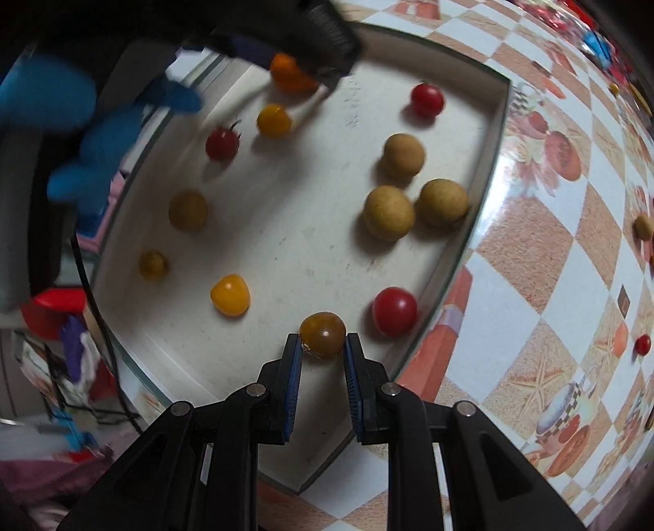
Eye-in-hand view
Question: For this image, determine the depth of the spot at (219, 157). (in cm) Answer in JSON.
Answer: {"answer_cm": 14.1}

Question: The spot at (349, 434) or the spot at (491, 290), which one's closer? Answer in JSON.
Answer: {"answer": "spot at (349, 434)"}

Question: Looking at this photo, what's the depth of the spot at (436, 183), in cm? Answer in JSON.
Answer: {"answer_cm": 10.9}

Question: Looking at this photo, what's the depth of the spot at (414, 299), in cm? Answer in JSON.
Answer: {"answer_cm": 11.4}

